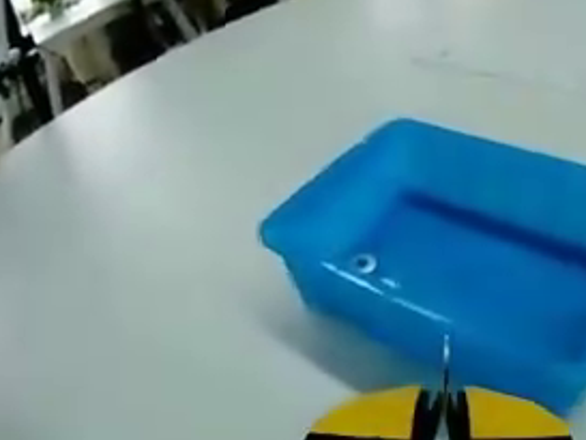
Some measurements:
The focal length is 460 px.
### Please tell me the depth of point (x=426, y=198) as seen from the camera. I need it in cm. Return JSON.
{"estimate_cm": 27.6}

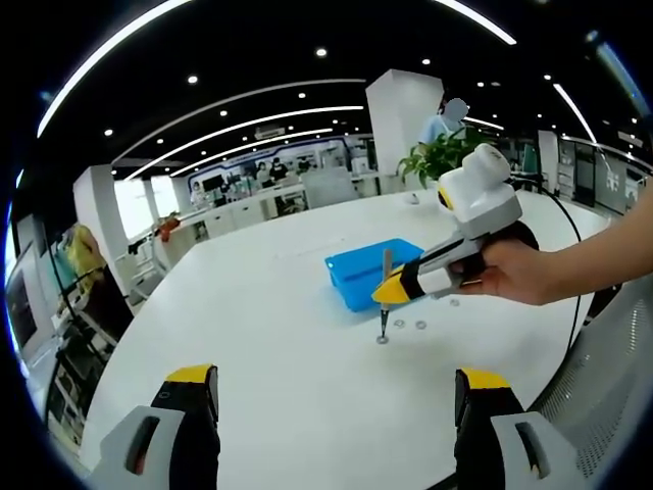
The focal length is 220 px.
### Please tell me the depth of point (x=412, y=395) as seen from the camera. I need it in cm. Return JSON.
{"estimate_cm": 18.8}

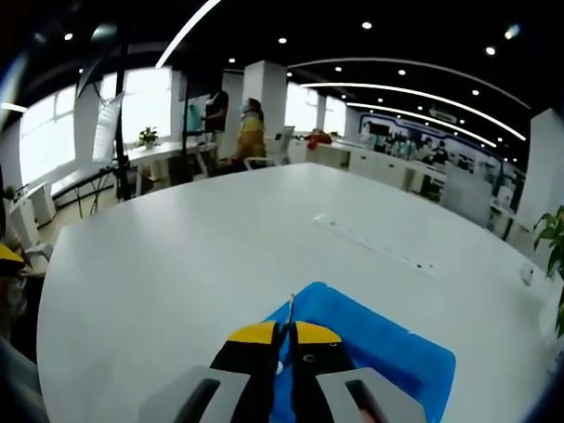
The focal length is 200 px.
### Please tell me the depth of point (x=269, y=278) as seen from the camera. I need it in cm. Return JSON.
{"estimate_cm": 25.0}

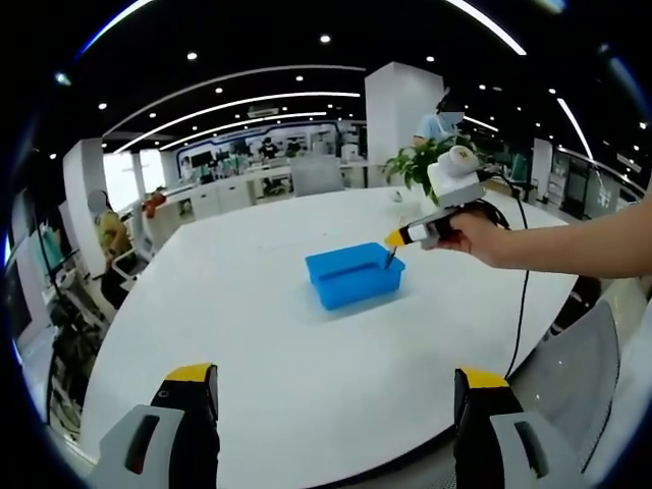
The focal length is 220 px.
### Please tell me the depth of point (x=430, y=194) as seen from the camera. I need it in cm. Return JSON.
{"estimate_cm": 68.0}

